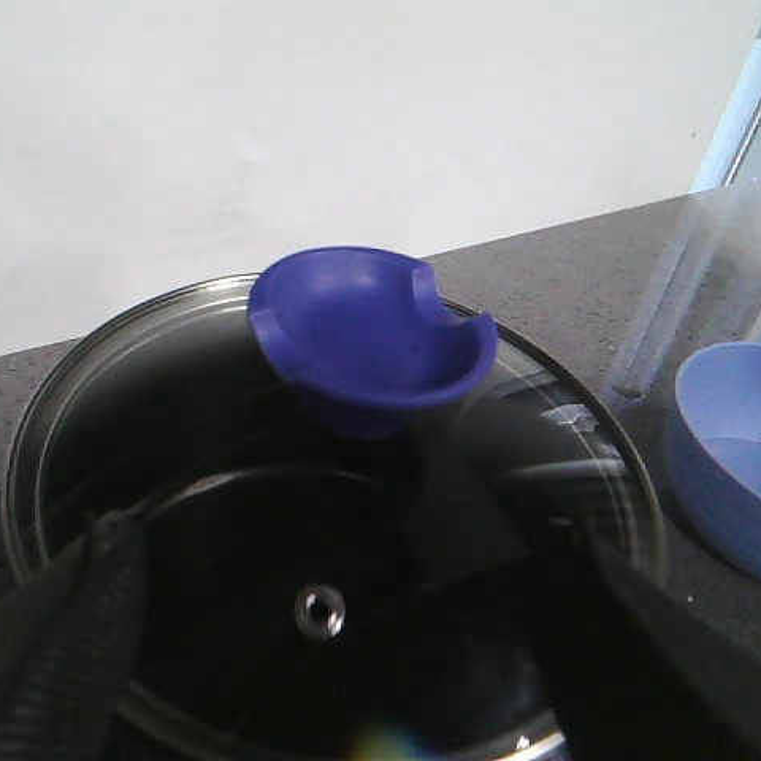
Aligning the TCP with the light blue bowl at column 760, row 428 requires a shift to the right.
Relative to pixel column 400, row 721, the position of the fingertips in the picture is higher.
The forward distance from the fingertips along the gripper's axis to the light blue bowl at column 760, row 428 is 29.3 centimeters.
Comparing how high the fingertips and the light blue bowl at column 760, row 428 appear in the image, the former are lower.
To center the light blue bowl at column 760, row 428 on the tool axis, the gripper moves 23.3 centimeters to the right and 12.2 centimeters down.
